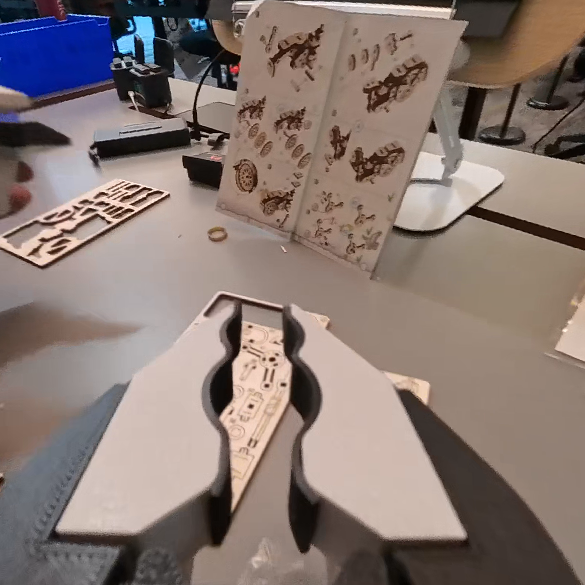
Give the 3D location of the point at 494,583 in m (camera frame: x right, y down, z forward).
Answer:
(0.029, 0.042, 0.055)

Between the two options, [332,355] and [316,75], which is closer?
[332,355]

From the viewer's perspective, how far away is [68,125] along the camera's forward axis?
2.283 feet

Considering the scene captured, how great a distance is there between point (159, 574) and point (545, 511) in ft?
0.64

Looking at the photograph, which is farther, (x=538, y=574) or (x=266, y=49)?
(x=266, y=49)

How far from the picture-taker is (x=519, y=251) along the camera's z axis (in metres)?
0.35

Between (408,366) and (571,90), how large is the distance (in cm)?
377.3

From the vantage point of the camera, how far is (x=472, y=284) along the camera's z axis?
31.8cm

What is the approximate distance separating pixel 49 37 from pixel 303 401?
0.98 m

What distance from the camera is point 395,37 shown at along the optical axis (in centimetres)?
29.5

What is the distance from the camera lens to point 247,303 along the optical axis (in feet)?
1.00

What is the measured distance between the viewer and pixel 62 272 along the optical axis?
34.6 cm

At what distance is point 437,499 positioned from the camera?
6.7 cm

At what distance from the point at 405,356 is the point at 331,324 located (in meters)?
0.06

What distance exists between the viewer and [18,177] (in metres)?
0.29

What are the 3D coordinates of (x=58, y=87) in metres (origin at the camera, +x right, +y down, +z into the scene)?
(-0.479, -0.406, 0.852)

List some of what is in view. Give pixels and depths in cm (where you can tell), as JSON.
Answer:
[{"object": "small ring", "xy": [218, 233]}, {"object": "instruction booklet", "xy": [330, 152], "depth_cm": 33.9}]
